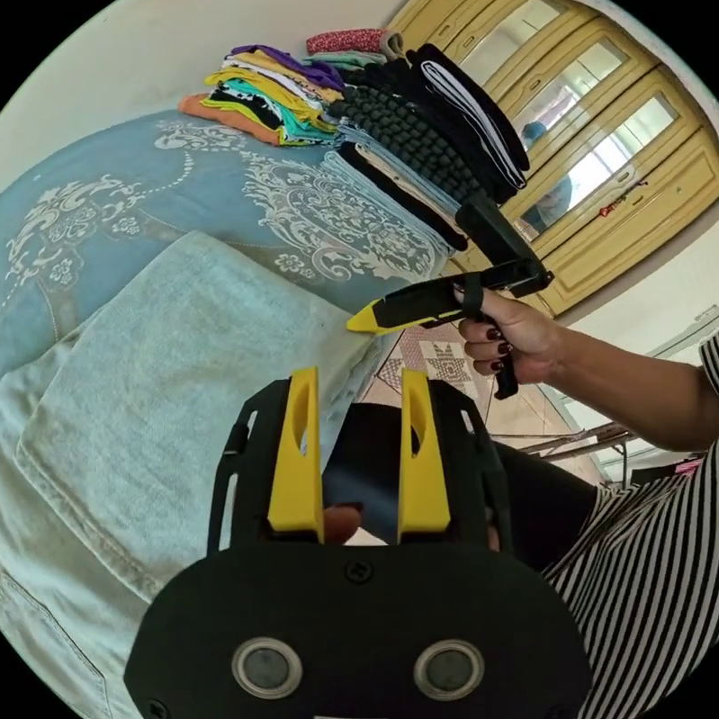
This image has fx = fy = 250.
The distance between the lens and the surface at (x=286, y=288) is 274 millimetres.
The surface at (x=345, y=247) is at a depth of 383 millimetres.
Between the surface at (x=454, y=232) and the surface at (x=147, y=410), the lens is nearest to the surface at (x=147, y=410).
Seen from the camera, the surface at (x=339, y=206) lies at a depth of 442 millimetres.
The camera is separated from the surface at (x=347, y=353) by 262 millimetres.
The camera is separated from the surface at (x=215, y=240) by 245 millimetres.
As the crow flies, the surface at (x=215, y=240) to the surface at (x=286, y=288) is 103 millimetres.
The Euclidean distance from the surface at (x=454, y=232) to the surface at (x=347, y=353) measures 413 millimetres.
